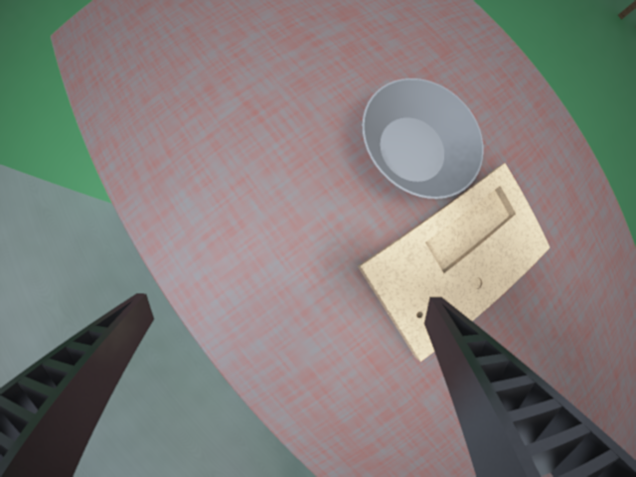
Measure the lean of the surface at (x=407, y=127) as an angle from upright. About 90°.
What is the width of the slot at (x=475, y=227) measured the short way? About 0.032 m.
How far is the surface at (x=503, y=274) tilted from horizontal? About 0°.
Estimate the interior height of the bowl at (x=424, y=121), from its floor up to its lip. About 0.035 m.
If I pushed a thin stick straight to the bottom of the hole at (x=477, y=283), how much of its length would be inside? About 0.003 m.
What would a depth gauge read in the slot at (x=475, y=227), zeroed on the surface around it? About 0.012 m.
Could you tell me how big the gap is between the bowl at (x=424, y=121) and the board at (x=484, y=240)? About 0.017 m.
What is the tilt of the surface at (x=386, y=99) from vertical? About 31°.
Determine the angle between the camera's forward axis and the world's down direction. About 5°.
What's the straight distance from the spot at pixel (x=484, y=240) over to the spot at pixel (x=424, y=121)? About 0.126 m.
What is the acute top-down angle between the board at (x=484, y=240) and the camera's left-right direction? About 33°.
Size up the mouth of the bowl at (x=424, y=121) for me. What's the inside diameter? About 0.107 m.
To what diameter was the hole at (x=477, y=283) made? About 0.011 m.
